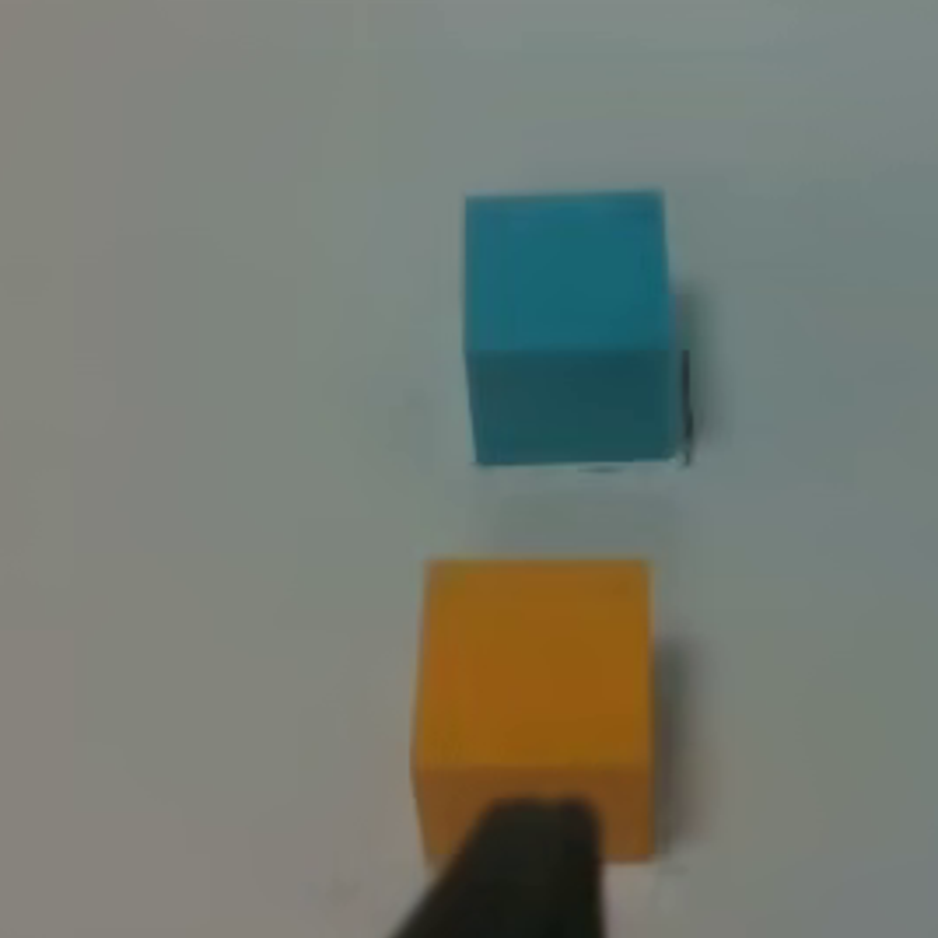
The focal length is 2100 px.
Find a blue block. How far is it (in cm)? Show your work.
Position in the image: (572, 306)
Opposite edges: (568, 194), (577, 460)
Apparent size = sqrt((577 - 568)**2 + (460 - 194)**2) = 266 px
Physical size ~ 5.3 cm
Distance from the camera = focal length * physical size / apparent size = 2100 * 5.3 / 266 = 41.8 cm
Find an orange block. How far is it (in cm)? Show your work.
Position in the image: (530, 645)
Opposite edges: (418, 710), (652, 710)
Apparent size = 652 - 418 = 234 px
Physical size ~ 3.9 cm
Distance from the camera = focal length * physical size / apparent size = 2100 * 3.9 / 234 = 35.0 cm
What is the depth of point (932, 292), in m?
0.465
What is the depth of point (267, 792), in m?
0.382
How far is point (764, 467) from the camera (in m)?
0.432
